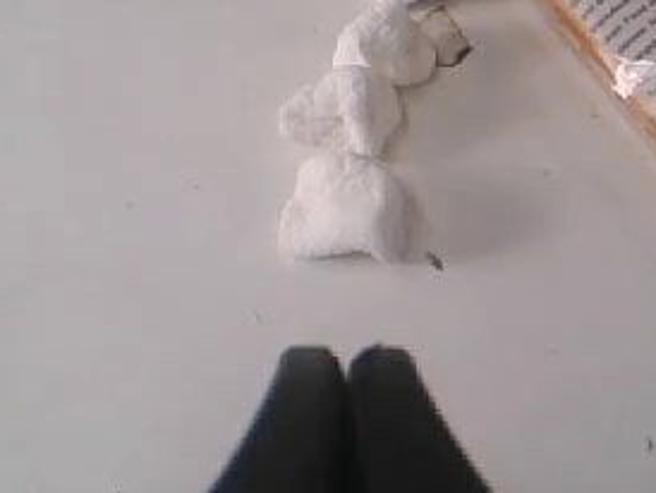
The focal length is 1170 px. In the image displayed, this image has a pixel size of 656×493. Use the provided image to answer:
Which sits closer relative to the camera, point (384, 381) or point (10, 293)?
point (384, 381)

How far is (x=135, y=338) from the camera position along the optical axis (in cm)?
26.5

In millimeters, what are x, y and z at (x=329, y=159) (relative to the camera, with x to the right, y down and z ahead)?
(0, -20, 271)

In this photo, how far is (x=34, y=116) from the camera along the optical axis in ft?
0.99

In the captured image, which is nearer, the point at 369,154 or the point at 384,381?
the point at 384,381

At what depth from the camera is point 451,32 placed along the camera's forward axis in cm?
30.4

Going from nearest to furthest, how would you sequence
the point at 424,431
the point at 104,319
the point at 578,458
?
1. the point at 424,431
2. the point at 578,458
3. the point at 104,319

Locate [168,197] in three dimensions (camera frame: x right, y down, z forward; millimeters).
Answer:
(-39, -12, 285)

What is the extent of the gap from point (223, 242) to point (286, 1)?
0.08 m

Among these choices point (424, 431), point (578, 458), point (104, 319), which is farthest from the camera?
point (104, 319)

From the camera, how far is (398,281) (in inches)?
10.53

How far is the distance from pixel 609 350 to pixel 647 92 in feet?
0.20

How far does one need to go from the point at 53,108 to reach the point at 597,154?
138mm

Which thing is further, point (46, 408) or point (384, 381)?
point (46, 408)

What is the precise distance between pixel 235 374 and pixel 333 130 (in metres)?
0.06

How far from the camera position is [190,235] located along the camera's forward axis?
0.914ft

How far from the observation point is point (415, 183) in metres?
0.28

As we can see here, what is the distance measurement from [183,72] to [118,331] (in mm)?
77

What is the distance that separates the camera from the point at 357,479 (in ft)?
0.30

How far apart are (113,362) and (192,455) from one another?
29mm

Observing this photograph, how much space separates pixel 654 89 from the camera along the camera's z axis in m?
0.27

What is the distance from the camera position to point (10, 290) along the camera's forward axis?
0.27m

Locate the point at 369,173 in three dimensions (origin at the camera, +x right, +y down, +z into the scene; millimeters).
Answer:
(9, -16, 266)
